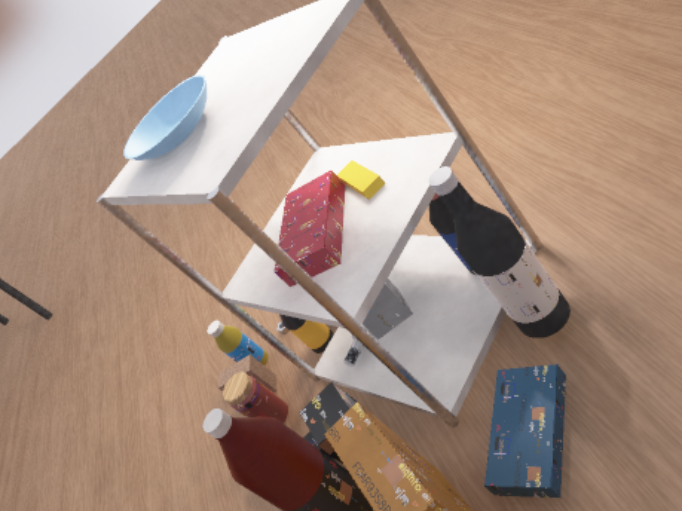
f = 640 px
Would you say the block at <361, 178> is behind the box at <419, 505>, depth-wise, from the camera's view? Format: JSON -> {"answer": true}
Please report the distance between the lens and the bowl at <168, 119>. Report lengths in inches. A rough figure will do. Format: JSON -> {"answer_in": 33}
Please identify which of the bottle at <296, 479> and the point at <427, 253> is nearest the camera. Format: JSON -> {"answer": "bottle at <296, 479>"}
Note to self: check how much farther the point at <480, 97> is from the camera than the point at <327, 354>. Report lengths in inches. A rough figure will do. Format: JSON -> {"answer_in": 10}
Quick check: how far is the point at <531, 181> from the bottle at <296, 479>? Report lengths in inches. A rough figure will do. Format: JSON -> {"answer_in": 26}
The point at <274, 389> is how far from the camera? Report lengths in inches. A rough figure will do. Format: JSON -> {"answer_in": 46}
How far away from the viewer does the point at <546, 413> sit? Report lengths in inches. A rough figure will do. Format: JSON -> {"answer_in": 32}
By how much does the camera's distance to the point at <88, 487> exceed its distance to the point at <531, 181>? Report lengths in inches. A rough figure will do. Format: JSON -> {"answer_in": 9}
